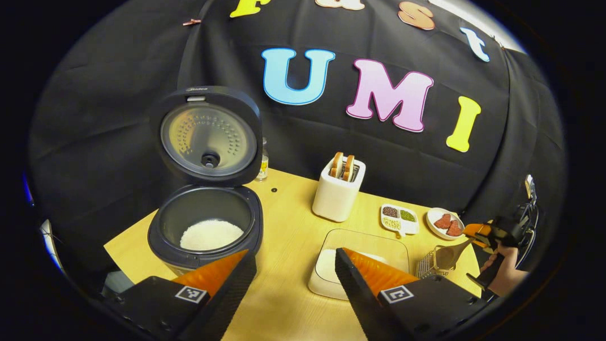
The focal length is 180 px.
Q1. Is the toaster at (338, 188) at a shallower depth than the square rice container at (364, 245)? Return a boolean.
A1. false

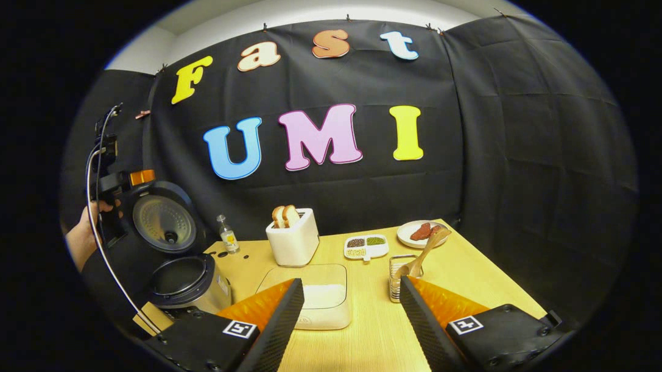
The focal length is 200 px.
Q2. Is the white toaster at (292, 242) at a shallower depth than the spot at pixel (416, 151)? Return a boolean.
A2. true

